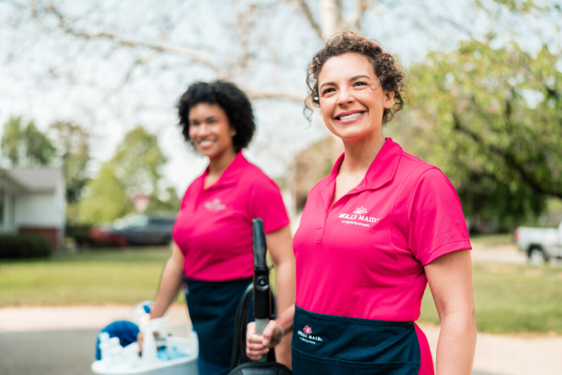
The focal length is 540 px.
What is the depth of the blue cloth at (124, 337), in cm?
281.1
